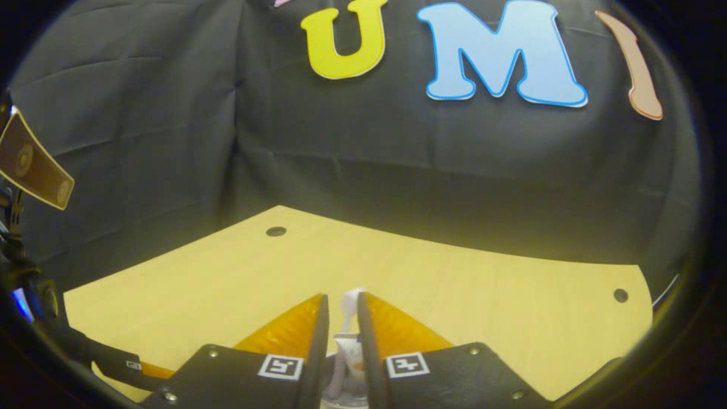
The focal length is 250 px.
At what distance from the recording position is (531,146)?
1.232ft

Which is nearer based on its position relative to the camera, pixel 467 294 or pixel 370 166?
pixel 467 294

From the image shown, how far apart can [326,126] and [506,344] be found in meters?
0.70

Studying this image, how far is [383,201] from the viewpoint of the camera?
61.3 centimetres

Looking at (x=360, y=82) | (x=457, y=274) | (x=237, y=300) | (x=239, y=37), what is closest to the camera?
(x=237, y=300)

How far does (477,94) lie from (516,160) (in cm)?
17.1

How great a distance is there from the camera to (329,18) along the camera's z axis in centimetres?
51.4

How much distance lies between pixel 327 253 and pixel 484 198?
35.3 cm

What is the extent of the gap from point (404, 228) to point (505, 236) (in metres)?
0.25

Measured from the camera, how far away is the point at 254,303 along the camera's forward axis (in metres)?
0.33

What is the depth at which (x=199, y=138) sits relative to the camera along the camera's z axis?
0.72 metres

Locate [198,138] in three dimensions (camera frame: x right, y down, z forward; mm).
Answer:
(-615, -277, 713)

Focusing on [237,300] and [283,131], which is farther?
[283,131]

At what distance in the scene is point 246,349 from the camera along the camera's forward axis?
74 millimetres

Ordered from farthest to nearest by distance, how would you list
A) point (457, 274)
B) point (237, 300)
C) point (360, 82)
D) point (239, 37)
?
point (239, 37), point (360, 82), point (457, 274), point (237, 300)

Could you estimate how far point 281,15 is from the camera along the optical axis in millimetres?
579

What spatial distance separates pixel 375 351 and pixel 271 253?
1.445ft

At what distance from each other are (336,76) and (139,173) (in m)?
0.78

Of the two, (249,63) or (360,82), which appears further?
(249,63)

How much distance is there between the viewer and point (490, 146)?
42.8 centimetres

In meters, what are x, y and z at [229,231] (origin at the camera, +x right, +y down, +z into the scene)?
(-0.343, 0.084, 0.550)

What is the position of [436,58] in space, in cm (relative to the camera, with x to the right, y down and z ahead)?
(17.3, -36.6, 42.8)

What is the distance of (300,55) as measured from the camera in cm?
60.8
